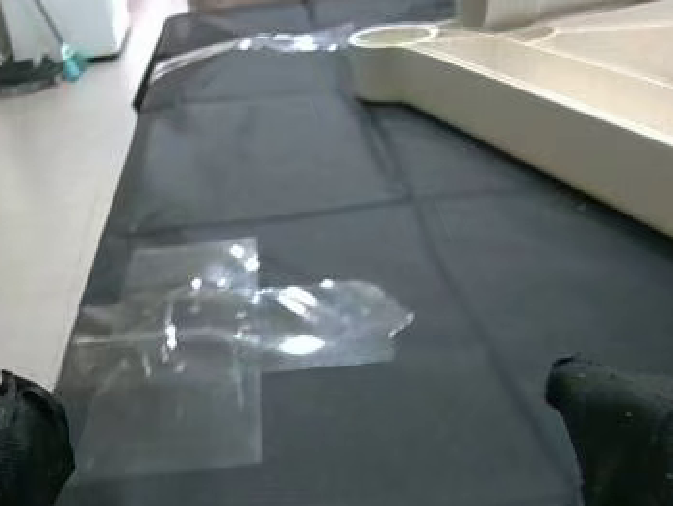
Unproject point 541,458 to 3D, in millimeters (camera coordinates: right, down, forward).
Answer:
(55, 56, 211)

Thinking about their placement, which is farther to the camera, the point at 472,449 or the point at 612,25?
the point at 612,25

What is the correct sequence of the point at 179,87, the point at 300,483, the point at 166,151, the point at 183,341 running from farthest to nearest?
the point at 179,87
the point at 166,151
the point at 183,341
the point at 300,483

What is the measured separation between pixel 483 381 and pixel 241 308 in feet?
0.31

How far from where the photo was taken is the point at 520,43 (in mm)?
482

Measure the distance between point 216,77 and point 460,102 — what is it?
0.21 metres

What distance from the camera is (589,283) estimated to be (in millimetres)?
294

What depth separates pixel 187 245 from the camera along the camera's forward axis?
34.4 centimetres

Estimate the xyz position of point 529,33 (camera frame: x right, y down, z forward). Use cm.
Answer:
(11.4, -13.0, 49.9)

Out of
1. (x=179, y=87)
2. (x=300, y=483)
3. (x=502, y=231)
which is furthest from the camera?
(x=179, y=87)

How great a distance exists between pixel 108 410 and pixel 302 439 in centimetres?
6.5

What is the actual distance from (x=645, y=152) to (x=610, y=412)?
268 millimetres

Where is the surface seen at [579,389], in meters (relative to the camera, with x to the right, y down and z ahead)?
(0.030, 0.017, 0.099)

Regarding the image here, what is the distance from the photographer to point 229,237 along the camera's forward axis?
1.145 feet

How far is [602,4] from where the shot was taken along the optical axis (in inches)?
20.63

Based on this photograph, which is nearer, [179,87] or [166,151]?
[166,151]

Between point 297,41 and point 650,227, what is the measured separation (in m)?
0.40

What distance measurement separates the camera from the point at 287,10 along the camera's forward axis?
2.658 ft

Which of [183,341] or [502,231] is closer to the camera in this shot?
[183,341]

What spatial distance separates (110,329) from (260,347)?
6.0 centimetres

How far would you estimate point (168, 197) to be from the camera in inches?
15.68

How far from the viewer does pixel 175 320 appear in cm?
28.6

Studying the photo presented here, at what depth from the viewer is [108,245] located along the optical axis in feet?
1.16
